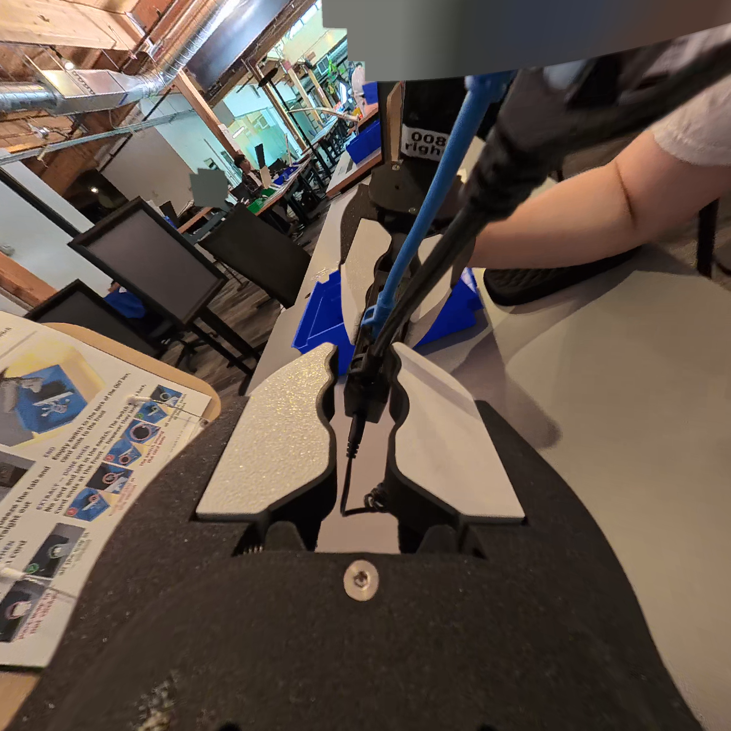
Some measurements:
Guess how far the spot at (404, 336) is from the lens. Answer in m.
Roughly 0.194 metres.
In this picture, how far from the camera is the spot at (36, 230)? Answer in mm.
I'd estimate 4062 millimetres.
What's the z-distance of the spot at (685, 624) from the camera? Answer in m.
Somewhere near 0.186 metres.
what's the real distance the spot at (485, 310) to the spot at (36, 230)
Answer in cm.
Just about 603.7 centimetres.
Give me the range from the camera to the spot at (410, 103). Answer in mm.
Roughly 184 millimetres.
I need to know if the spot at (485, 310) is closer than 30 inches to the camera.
Yes.
